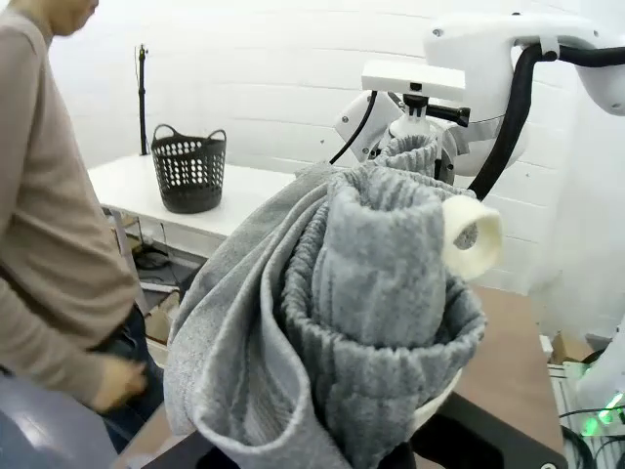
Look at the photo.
Along the camera's viewing axis, pixel 196,174 is 3 feet out.
The camera is separated from pixel 88,48 by 6 feet.
A string stretched from pixel 196,174 to pixel 522,207 would measure 5 feet.
Looking at pixel 161,113 and pixel 522,207, the camera sits closer to pixel 522,207.
